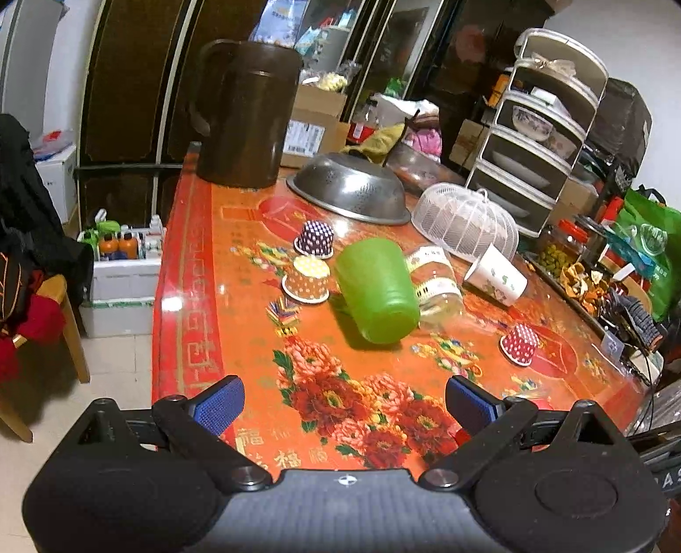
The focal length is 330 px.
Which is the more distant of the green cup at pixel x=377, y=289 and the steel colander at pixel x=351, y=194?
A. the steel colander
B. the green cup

A. the steel colander

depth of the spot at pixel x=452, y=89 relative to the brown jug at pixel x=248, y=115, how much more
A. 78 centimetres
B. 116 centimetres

A. 78 centimetres

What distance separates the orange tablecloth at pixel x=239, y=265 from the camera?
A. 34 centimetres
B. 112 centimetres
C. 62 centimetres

A. 34 centimetres

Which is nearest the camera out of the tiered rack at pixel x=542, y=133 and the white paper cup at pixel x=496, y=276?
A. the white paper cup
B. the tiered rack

A. the white paper cup

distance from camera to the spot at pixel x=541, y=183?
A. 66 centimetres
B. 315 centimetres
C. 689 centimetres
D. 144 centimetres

A. 66 centimetres

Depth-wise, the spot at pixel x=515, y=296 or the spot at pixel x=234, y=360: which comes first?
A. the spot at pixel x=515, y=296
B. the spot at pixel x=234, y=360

B. the spot at pixel x=234, y=360

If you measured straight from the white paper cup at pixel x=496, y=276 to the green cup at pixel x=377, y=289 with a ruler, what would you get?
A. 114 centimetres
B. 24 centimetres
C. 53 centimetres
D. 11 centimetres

B. 24 centimetres

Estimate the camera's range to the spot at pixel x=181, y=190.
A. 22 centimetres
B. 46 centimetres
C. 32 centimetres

B. 46 centimetres

